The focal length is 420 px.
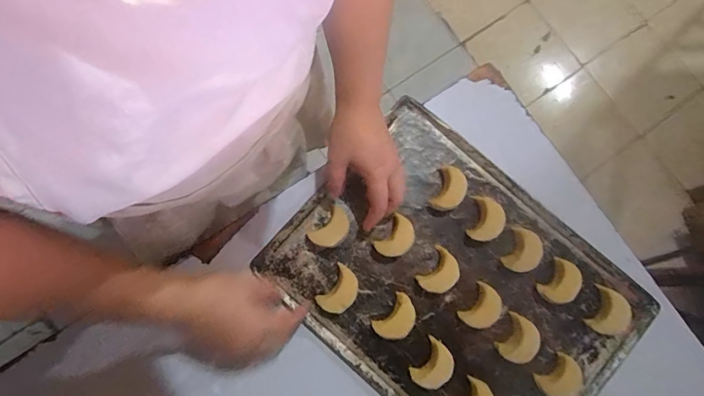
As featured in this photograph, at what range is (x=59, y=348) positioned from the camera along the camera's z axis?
547 millimetres

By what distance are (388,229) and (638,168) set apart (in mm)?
1337

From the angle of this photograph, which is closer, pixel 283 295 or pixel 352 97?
pixel 352 97

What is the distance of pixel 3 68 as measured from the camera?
15.7 cm

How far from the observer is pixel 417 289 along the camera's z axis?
0.574 m

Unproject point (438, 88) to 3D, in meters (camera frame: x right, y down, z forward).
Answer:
(0.277, -0.349, 1.355)

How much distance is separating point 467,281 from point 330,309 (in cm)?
19.3

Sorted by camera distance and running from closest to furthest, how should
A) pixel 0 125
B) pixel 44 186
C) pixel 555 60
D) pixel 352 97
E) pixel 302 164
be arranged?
pixel 0 125 → pixel 44 186 → pixel 352 97 → pixel 302 164 → pixel 555 60

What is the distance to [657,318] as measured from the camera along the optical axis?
1.956 ft

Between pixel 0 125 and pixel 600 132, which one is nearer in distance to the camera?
pixel 0 125

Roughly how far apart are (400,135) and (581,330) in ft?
1.198

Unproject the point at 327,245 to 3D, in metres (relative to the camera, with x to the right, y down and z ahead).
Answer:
(-0.032, 0.061, 0.549)

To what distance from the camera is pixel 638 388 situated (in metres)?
0.613

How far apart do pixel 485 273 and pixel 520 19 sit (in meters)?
1.246

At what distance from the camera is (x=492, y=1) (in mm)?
1470

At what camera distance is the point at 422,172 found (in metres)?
0.595

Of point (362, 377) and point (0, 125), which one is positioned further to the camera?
point (362, 377)

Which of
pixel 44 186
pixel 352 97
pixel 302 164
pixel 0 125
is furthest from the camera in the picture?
pixel 302 164

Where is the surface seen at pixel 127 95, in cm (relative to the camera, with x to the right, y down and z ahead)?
(-10.0, -4.6, 18.9)

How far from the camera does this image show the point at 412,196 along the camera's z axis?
0.597 metres

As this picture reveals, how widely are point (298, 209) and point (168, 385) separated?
0.282 metres

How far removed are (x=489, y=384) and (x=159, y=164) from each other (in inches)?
20.11

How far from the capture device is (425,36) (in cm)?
140.6
